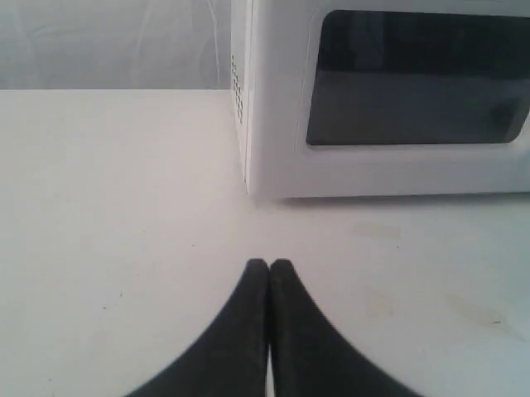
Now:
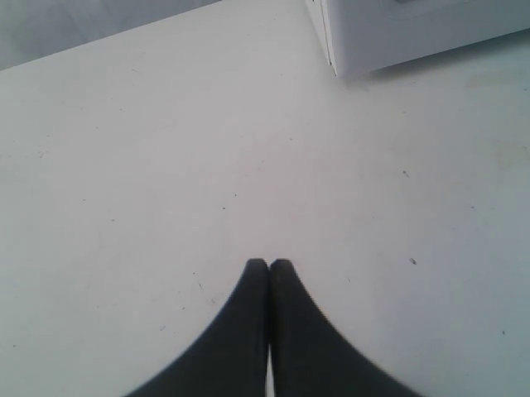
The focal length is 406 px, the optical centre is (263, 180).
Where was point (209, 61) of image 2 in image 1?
[132, 145]
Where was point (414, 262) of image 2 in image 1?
out of view
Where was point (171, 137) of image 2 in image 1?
[68, 214]
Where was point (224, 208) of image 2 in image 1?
[105, 306]
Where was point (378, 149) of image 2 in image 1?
hidden
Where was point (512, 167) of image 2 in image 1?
[379, 318]
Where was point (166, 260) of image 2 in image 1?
[21, 357]
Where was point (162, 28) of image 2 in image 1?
[93, 98]
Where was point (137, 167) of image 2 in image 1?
[20, 240]
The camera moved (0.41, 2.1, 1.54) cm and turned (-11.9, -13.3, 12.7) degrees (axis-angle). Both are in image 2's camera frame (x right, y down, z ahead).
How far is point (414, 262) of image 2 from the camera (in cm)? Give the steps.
Match in image 1: out of view, so can't triangulate
Estimated depth ≈ 24.7 cm
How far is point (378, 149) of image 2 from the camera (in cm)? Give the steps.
Match in image 1: hidden, so can't triangulate
Estimated depth ≈ 33.0 cm
